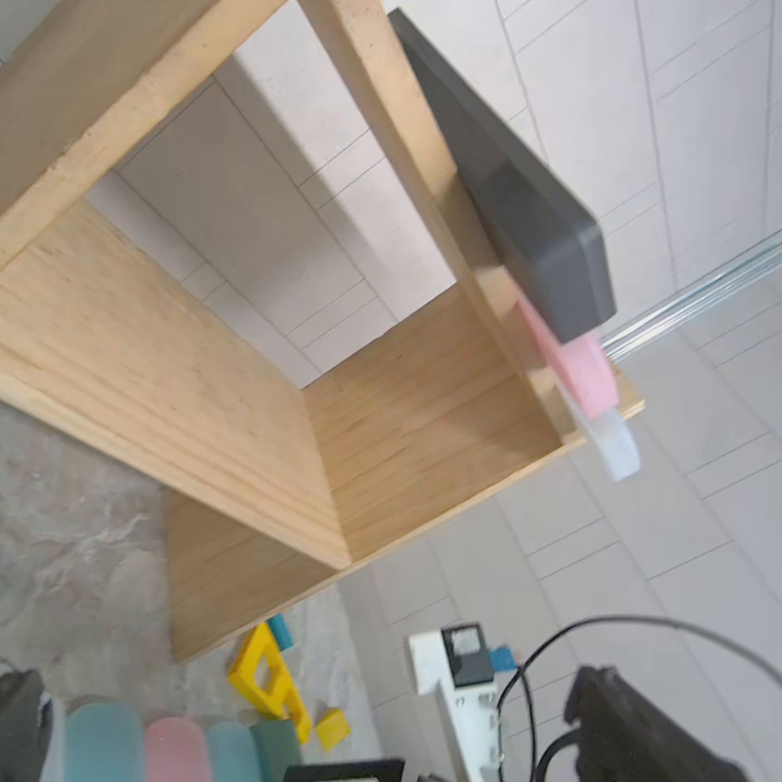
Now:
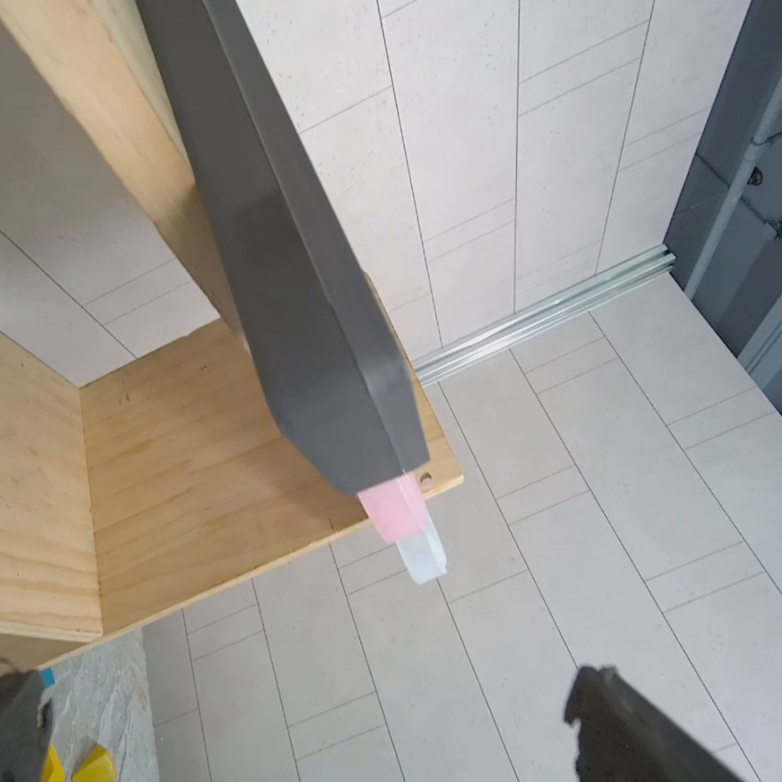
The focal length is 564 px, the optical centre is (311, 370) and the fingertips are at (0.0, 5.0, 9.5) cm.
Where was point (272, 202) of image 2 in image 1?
[507, 167]
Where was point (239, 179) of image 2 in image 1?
[483, 160]
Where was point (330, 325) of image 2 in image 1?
[555, 211]
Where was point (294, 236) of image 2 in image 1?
[524, 178]
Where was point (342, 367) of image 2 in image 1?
[564, 233]
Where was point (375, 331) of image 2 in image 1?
[580, 213]
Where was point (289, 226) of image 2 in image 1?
[520, 174]
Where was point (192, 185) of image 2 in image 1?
[455, 171]
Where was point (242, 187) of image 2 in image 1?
[486, 164]
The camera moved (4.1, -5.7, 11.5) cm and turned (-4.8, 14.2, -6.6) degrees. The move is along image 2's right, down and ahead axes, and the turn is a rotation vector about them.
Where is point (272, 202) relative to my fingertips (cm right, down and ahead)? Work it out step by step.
In image 1: (507, 167)
Lens distortion: small
Corrected for the turn = (507, 167) rotated by (4.8, -14.2, 6.6) degrees = (388, 141)
Shift in x = 388 - 272 = 116 px
Pixels from centre = 388 - 311 = 77 px
Depth = (focal length * move right - pixels from centre * move ahead) / shift = (564 * 4.1 - 77 * 11.5) / 116 = (2312.4 - 885.5) / 116 = 1426.9 / 116 = 12.3 cm
Right of the camera: about -0.9 cm
Down from the camera: about -3.4 cm
From the fingertips = (right, down, depth) - fingertips = (-0.9, -3.4, 12.3) - (0.0, 5.0, 9.5) = (-0.9, -8.4, 2.8) cm
Between the fingers? no
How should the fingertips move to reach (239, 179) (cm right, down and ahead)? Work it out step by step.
In image 1: (483, 160)
Lens distortion: small
Corrected for the turn = (483, 160) rotated by (4.8, -14.2, 6.6) degrees = (367, 129)
Shift in x = 367 - 239 = 128 px
Pixels from centre = 367 - 311 = 56 px
Depth = (focal length * move right - pixels from centre * move ahead) / shift = (564 * 4.1 - 56 * 11.5) / 128 = (2312.4 - 644) / 128 = 1668.4 / 128 = 13.0 cm
Right of the camera: about -1.7 cm
Down from the camera: about -4.1 cm
From the fingertips = (right, down, depth) - fingertips = (-1.7, -4.1, 13.0) - (0.0, 5.0, 9.5) = (-1.7, -9.1, 3.5) cm
Between the fingers? no
